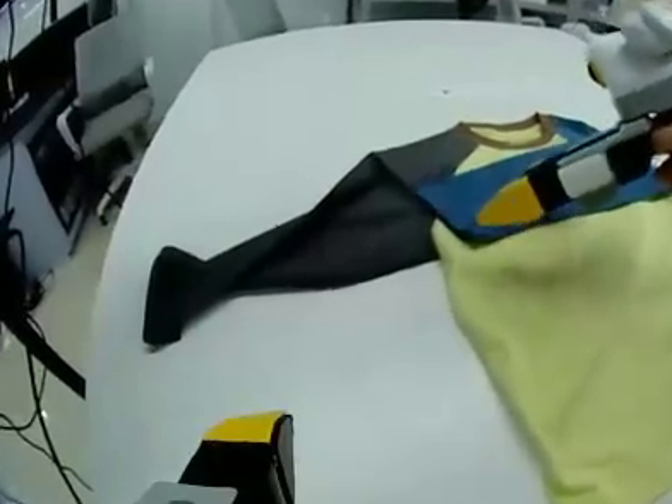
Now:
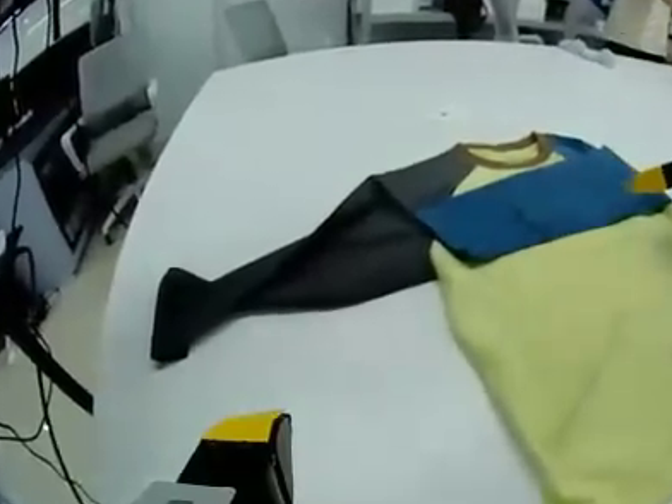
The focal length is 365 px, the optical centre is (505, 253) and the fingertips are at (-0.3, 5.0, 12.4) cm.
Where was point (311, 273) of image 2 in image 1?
[311, 251]
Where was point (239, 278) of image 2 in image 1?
[235, 257]
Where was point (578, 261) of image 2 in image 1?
[581, 244]
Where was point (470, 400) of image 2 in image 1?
[471, 384]
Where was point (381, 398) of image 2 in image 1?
[381, 382]
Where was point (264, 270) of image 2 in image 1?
[262, 248]
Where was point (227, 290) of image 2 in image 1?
[222, 270]
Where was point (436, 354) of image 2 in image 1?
[437, 336]
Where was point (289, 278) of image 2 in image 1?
[289, 255]
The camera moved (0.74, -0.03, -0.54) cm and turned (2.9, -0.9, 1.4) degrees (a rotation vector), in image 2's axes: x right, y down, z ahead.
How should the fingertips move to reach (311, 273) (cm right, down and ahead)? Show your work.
Same point in image 1: (311, 251)
Lens distortion: too large to triangulate
Depth by eye ≈ 26.5 cm
Right of the camera ≈ -15.7 cm
Down from the camera ≈ 1.6 cm
Offset = (right, down, depth) − fingertips = (-15.7, 1.6, 26.5) − (-0.3, 5.0, 12.4) = (-15.4, -3.4, 14.1) cm
Would the fingertips close on that exact spot? no
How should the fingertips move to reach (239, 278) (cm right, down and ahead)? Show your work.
Same point in image 1: (235, 257)
Lens distortion: too large to triangulate
Depth by eye ≈ 23.7 cm
Right of the camera ≈ -21.5 cm
Down from the camera ≈ 2.0 cm
Offset = (right, down, depth) − fingertips = (-21.5, 2.0, 23.7) − (-0.3, 5.0, 12.4) = (-21.2, -3.0, 11.3) cm
Would the fingertips close on that exact spot? no
